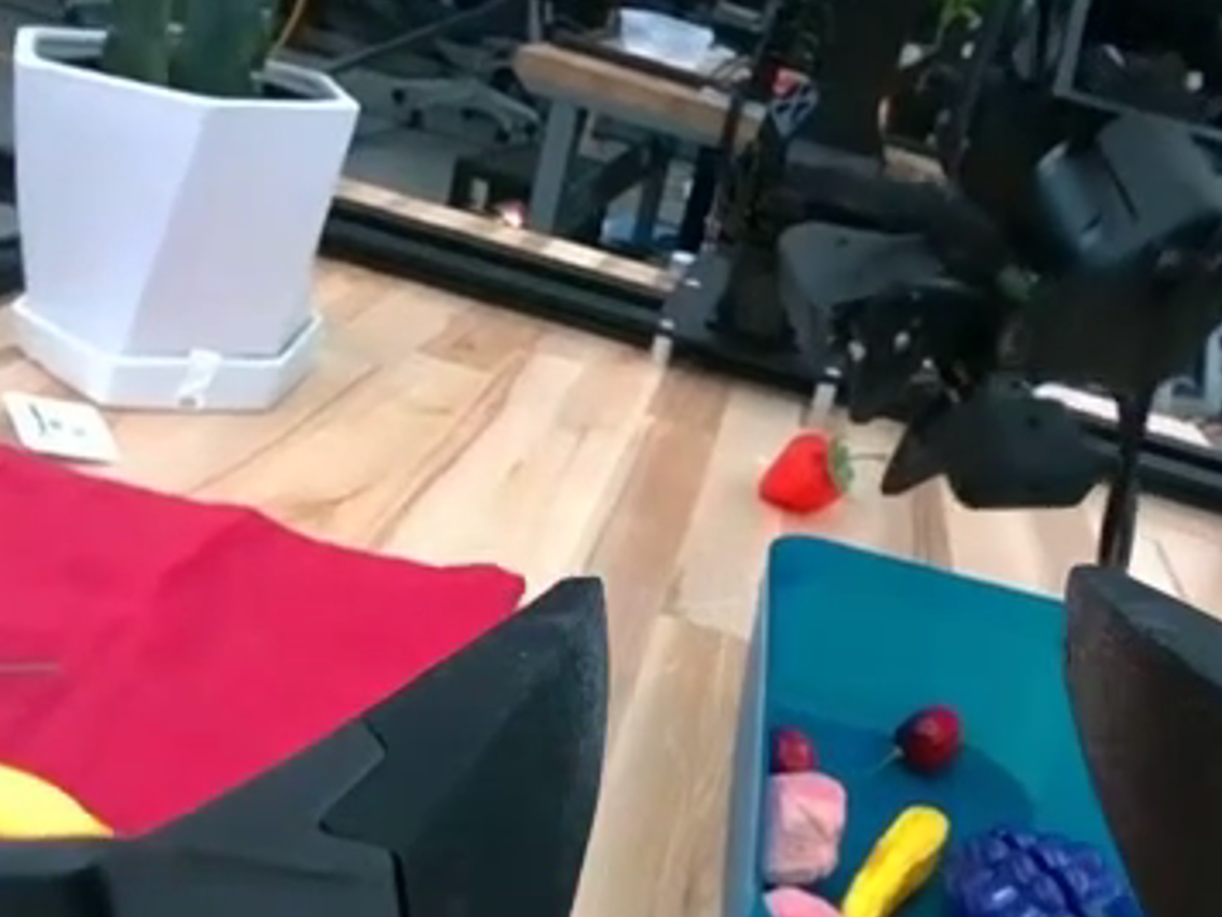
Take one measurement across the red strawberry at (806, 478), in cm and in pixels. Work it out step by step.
Real size ≈ 4.5 cm
Edges: (790, 511), (827, 437)
Size in the image = sqrt((827 - 790)^2 + (511 - 437)^2) = 83 px
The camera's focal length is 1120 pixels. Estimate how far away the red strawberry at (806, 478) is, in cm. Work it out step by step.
Depth = focal length * real size / size in the image = 1120 * 4.5 / 83 = 60.7 cm
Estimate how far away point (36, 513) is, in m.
0.39
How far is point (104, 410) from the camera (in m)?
0.48
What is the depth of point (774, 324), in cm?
73.1
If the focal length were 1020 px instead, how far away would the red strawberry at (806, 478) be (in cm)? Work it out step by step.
Depth = focal length * real size / size in the image = 1020 * 4.5 / 83 = 55.3 cm
